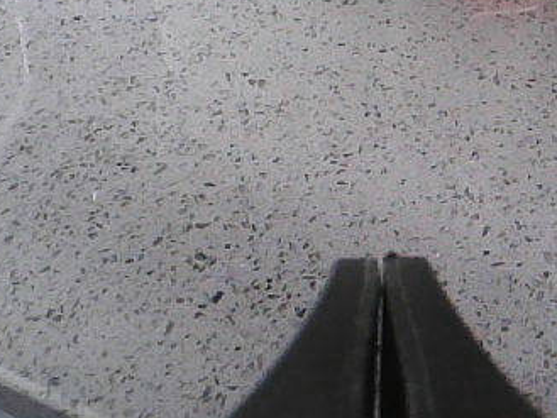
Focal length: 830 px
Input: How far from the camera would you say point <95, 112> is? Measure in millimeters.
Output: around 281 mm
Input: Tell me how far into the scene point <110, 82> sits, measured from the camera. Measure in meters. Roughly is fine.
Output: around 0.29 m
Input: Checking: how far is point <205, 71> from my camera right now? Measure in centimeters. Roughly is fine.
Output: around 29 cm
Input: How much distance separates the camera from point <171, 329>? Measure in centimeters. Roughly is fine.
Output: around 24 cm
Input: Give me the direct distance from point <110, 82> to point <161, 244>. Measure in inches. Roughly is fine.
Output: around 3 in
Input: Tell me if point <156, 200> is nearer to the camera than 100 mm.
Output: no
